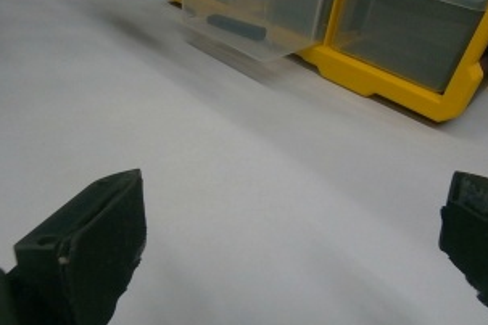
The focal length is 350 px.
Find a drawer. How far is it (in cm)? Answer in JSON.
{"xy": [263, 8], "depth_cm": 28.0}
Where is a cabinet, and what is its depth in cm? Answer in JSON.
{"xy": [401, 81], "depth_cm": 29.8}
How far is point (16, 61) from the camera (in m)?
0.295
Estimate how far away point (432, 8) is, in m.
0.263
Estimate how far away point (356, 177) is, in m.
0.230
